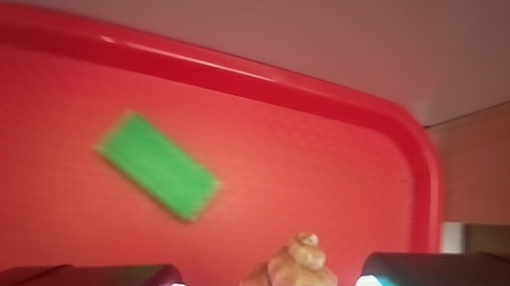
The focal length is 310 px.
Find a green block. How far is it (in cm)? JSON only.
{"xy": [138, 149], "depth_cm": 16.5}
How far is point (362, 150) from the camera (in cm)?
22.5
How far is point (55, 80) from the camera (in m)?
0.165
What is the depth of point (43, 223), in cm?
15.7
